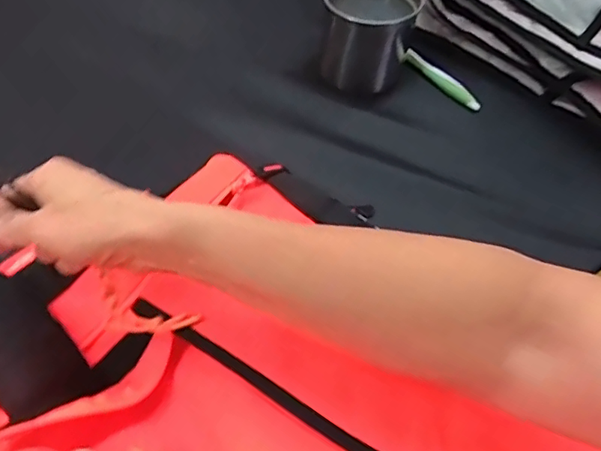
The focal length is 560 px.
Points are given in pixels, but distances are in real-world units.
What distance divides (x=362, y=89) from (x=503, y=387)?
40.6cm

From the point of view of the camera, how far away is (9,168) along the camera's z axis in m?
0.691

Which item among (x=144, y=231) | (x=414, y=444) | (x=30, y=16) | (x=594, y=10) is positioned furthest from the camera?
(x=30, y=16)

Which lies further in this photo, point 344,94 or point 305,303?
point 344,94

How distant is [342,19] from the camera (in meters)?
0.582

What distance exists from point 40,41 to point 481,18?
0.531 m

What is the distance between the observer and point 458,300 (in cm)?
31.6

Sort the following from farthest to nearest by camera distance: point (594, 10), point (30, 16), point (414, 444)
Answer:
point (30, 16) → point (594, 10) → point (414, 444)

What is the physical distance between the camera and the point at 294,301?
332 millimetres

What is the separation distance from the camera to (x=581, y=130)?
630mm

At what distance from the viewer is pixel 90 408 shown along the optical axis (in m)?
0.343

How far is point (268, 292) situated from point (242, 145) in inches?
11.35

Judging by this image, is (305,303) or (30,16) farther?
(30,16)

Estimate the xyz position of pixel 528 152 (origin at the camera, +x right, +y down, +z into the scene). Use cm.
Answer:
(23.6, -7.5, 62.8)

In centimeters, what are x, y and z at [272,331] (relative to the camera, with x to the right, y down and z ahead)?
(-1.9, 7.1, 37.0)

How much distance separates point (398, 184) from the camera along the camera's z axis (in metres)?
0.571

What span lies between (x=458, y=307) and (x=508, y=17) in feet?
1.511

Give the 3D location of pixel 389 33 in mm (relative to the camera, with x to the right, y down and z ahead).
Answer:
(88, -195, 598)

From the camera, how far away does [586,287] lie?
0.308 meters

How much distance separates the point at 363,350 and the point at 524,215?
0.920 ft

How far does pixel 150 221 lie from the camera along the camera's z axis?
1.030 feet

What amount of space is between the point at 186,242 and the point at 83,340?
15.4cm
